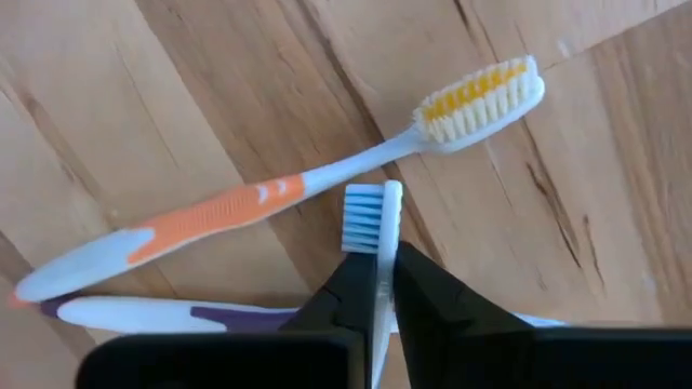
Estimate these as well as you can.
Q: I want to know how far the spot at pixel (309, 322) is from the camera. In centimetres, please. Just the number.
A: 5.9
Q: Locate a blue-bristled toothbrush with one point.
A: (368, 217)
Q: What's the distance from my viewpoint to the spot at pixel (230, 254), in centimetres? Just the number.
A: 9.9
